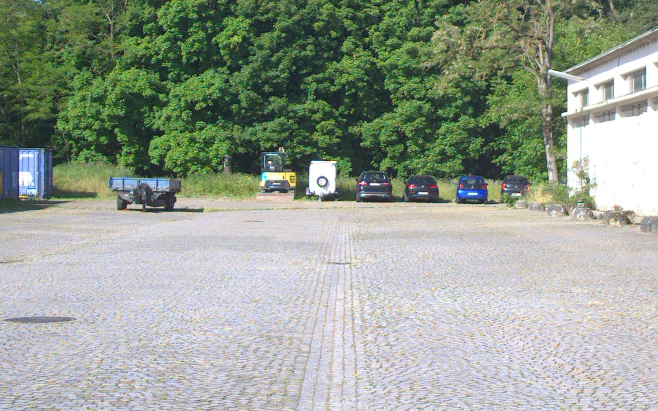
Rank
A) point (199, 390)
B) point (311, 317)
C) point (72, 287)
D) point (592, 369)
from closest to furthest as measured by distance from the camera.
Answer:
point (199, 390) → point (592, 369) → point (311, 317) → point (72, 287)

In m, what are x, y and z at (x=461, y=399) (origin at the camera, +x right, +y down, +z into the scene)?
(0.89, 1.30, 10.95)

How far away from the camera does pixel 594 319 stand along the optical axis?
16.2 meters

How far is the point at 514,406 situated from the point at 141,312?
7.73 metres

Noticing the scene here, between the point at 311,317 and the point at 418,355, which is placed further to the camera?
the point at 311,317

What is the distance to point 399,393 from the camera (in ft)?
37.6

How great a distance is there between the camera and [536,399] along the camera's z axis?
10.9 m

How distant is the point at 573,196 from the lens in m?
62.3

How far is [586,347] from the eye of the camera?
13893mm

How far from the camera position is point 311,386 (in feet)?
38.7

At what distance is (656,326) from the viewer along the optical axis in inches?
604

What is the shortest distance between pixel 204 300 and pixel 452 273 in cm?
652

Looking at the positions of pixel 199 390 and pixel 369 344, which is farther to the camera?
pixel 369 344

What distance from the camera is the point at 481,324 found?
16224 millimetres

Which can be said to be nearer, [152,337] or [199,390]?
[199,390]

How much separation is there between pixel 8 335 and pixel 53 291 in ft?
18.4

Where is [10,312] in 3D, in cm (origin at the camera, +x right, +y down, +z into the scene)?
(-343, 114, 1749)

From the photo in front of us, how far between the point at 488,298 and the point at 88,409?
9713 millimetres

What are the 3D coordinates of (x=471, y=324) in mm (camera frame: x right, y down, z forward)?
(1426, 1186, 16299)

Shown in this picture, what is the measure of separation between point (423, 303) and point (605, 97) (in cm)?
4436

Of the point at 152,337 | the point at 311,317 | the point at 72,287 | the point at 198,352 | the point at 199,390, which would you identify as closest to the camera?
the point at 199,390

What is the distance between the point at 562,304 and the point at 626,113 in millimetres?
41293

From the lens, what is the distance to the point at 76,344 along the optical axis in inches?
557
